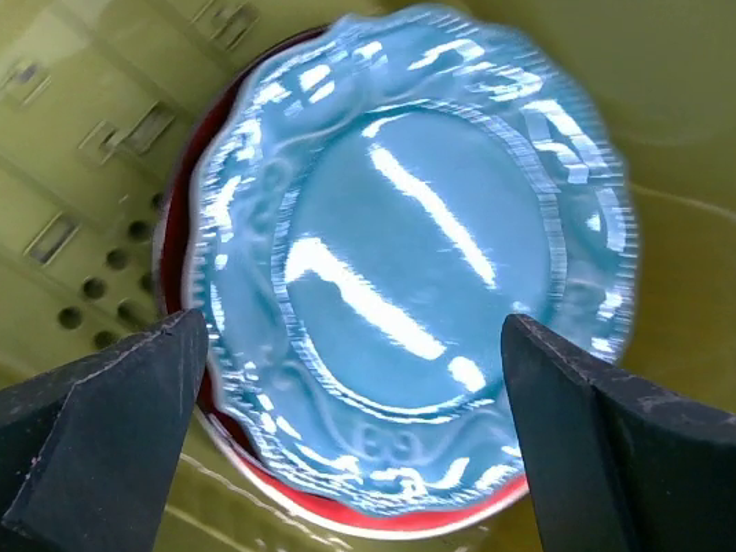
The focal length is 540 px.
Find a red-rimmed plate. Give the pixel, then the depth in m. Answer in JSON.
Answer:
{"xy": [396, 523], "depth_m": 0.232}

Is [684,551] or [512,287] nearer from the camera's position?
[684,551]

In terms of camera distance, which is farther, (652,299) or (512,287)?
(652,299)

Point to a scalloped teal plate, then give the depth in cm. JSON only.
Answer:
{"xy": [409, 259], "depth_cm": 22.5}

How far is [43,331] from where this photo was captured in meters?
0.227

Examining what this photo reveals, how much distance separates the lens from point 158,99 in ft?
0.787

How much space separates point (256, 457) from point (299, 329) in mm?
50

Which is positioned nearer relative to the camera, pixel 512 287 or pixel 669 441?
pixel 669 441

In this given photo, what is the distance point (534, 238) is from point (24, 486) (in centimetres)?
21.8

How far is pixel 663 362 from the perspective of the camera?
11.36 inches

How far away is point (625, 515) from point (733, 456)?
0.029 m

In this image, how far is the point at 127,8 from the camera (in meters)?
0.231

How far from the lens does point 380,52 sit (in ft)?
0.667

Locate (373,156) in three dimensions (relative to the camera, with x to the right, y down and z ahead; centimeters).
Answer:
(0.2, -4.8, 21.5)

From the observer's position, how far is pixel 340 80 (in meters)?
0.197

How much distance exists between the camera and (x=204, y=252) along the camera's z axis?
0.601 ft

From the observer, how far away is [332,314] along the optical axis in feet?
0.695

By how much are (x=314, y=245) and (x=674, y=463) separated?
158 mm

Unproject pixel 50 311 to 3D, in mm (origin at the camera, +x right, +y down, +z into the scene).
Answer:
(-134, 15, 228)
